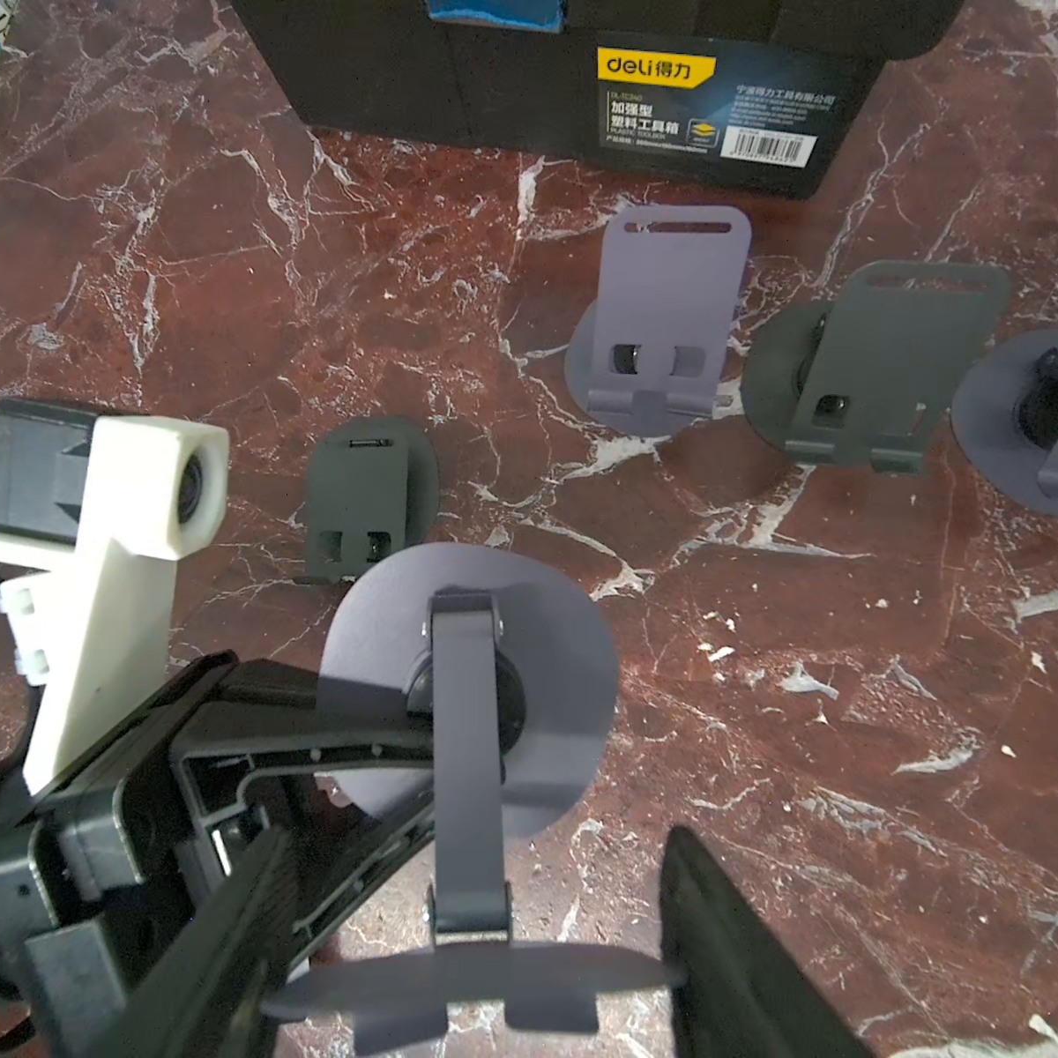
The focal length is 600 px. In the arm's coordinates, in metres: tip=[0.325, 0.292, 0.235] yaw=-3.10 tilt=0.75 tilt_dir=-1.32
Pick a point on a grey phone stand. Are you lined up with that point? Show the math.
Grey phone stand: at (853, 368)
Spot straight below the gripper: (556, 747)
Offset right in the picture ~ 0.133 m
Offset up in the picture ~ 0.149 m
Picture right, in the arm's axes = (cos(yaw), sin(yaw)) = (cos(-3.10), sin(-3.10)) = (-0.999, -0.042)
Picture up, in the arm's axes = (-sin(yaw), cos(yaw)) = (0.042, -0.999)
Move = offset right * picture right + offset up * picture up = 0.133 * (-0.999, -0.042) + 0.149 * (0.042, -0.999) = (-0.127, -0.154) m
New position = tip + move = (0.325, 0.292) + (-0.127, -0.154) = (0.198, 0.138) m
Length of the move = sqrt((-0.127)**2 + (-0.154)**2) = 0.200 m
Lined up (within 0.02 m)? 0.200 >= 0.02, so no
